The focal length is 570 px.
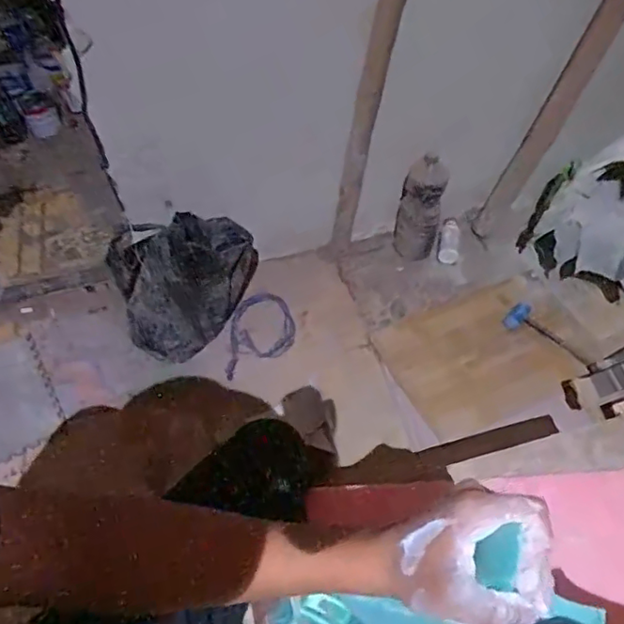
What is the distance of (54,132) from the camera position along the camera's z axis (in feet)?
5.676

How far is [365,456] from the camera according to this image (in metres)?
1.195

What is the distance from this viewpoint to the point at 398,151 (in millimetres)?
1265

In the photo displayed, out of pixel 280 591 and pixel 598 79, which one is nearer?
pixel 280 591

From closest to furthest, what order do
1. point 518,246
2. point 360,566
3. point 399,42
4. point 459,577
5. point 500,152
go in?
point 459,577 → point 360,566 → point 399,42 → point 500,152 → point 518,246

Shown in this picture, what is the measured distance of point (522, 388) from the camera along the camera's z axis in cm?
124.1

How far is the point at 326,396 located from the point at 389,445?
175 millimetres

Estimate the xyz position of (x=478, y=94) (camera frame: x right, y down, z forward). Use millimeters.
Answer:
(327, -427, 1116)

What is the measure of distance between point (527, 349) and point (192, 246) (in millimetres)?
788

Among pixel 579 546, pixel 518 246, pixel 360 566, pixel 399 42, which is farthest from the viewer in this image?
pixel 518 246

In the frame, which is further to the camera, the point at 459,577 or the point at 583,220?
the point at 583,220

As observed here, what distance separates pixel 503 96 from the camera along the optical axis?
1.149m

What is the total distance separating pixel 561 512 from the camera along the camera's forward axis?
27.71 inches

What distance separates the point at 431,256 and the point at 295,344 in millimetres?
462

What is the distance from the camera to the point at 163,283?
1173 mm

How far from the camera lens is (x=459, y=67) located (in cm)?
103.8

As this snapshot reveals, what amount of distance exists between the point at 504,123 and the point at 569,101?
11.01 inches

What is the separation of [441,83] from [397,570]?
94.2 centimetres

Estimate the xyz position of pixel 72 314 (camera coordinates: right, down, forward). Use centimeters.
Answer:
(-58.0, 0.6, 138.0)

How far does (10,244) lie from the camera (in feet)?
5.077

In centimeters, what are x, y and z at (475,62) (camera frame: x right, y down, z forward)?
(29.8, -45.6, 104.0)

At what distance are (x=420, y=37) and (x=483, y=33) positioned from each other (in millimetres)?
108

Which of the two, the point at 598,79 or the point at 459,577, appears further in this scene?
the point at 598,79
